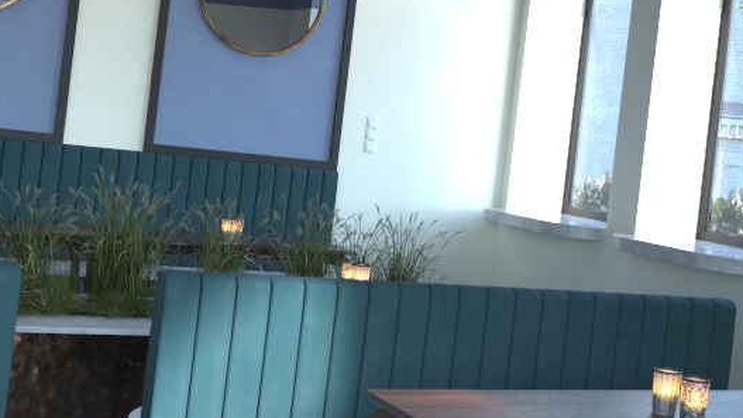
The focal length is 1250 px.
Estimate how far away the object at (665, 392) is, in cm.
346.8
